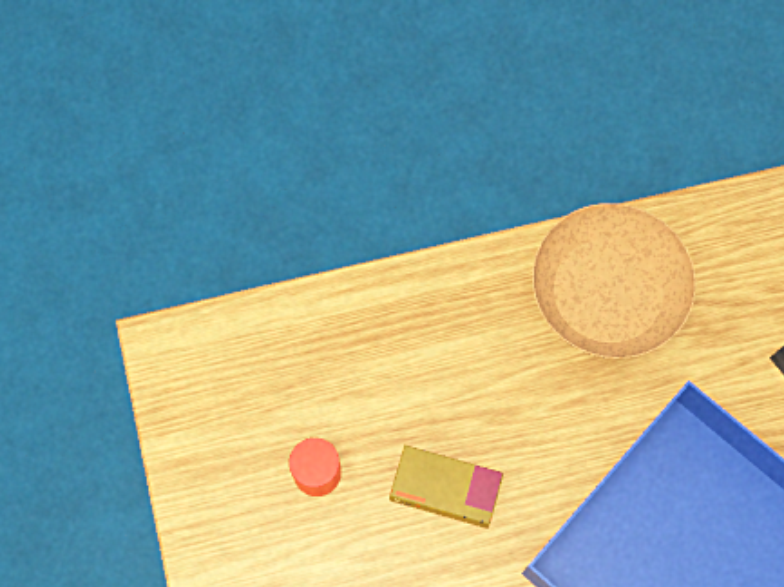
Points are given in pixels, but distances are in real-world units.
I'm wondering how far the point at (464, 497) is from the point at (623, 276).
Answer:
7.8 inches.
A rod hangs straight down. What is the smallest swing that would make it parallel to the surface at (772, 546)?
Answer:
90°.
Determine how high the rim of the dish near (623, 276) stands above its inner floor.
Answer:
0.9 inches.
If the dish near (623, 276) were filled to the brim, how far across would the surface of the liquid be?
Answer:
4.3 inches.
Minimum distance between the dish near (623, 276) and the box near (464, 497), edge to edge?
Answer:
3.9 inches.
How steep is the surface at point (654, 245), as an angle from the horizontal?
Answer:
47°.
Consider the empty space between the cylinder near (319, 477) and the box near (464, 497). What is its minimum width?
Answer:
1.4 inches.
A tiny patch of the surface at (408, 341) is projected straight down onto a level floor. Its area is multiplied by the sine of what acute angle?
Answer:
90°.
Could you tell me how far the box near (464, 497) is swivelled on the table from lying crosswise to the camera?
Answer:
16°.
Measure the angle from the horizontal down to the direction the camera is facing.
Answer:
72°.
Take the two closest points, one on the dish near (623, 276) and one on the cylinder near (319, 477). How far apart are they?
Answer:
6.6 inches.
